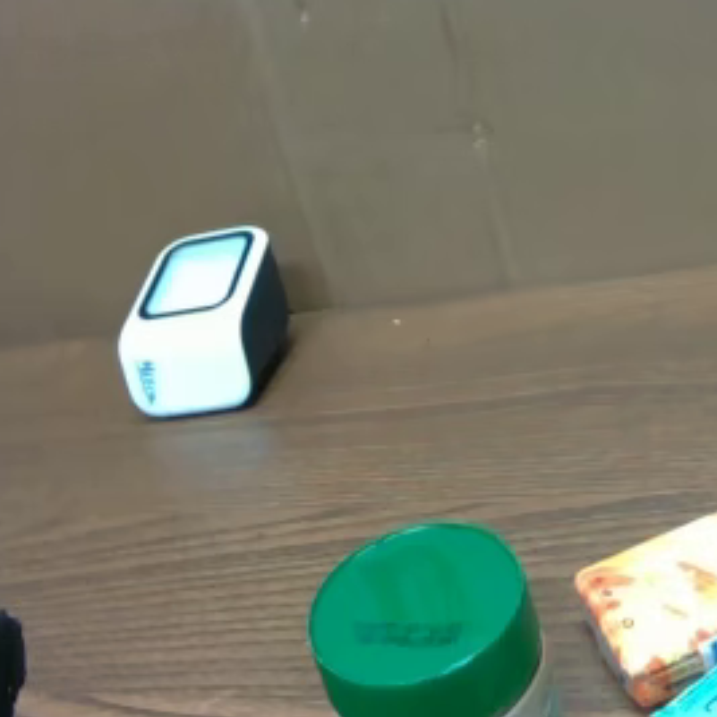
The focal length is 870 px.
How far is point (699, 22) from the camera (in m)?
0.54
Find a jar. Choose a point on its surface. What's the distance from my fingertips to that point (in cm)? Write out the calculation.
Where the fingertips would meet: pixel (462, 646), depth ≈ 9.5 cm
Jar: pixel (428, 640), depth ≈ 23.8 cm
Ahead = object depth - fingertip depth = 23.8 - 9.5 = 14.3 cm
Right of the fingertips ≈ -1.0 cm
Down from the fingertips ≈ 5.1 cm
Straight-line distance = √(ahead² + right² + down²) = √(14.3² + (-1.0)² + 5.1²) = 15.2 cm
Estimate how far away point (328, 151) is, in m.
0.64
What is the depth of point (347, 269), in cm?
68.6
